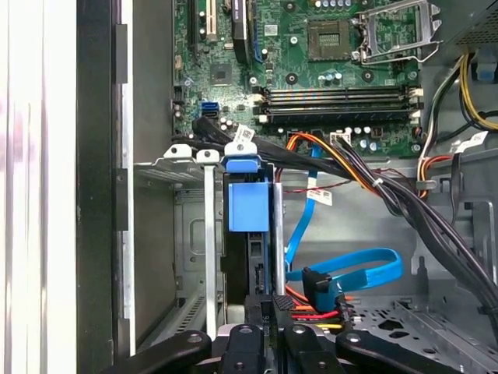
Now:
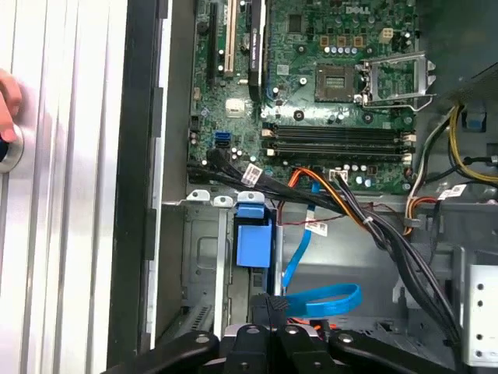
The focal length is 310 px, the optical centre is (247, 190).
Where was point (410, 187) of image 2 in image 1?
[420, 148]
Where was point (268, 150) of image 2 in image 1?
[261, 117]
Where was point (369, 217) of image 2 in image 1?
[378, 179]
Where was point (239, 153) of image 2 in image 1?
[228, 123]
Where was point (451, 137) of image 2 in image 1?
[463, 87]
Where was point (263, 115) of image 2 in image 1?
[252, 81]
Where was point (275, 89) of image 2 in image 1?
[264, 51]
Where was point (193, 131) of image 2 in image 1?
[176, 102]
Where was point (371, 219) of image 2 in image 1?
[381, 181]
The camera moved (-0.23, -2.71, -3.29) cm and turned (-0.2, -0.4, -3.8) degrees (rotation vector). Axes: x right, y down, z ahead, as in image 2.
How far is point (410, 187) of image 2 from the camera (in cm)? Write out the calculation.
In image 1: (420, 148)
Lens distortion: small
With the camera's turn undone = (420, 148) rotated by (0.2, 0.4, 3.8) degrees = (425, 158)
Parallax in y = 158 - 187 = -29 px
Pixels from centre = 158 - 190 = -32 px
Depth = (focal length * move down - pixels from centre * move ahead) / parallax = (310 * (-2.71) - (-32) * (-3.29)) / (-29) = (-840.1 - 105.28) / (-29) = -945.38 / (-29) = 32.6 cm
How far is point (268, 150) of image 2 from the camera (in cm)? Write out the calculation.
In image 1: (261, 117)
Lens distortion: small
With the camera's turn undone = (261, 117) rotated by (0.2, 0.4, 3.8) degrees = (268, 117)
Parallax in y = 117 - 150 = -33 px
Pixels from centre = 117 - 190 = -73 px
Depth = (focal length * move down - pixels from centre * move ahead) / parallax = (310 * (-2.71) - (-73) * (-3.29)) / (-33) = (-840.1 - 240.17) / (-33) = -1080.27 / (-33) = 32.7 cm
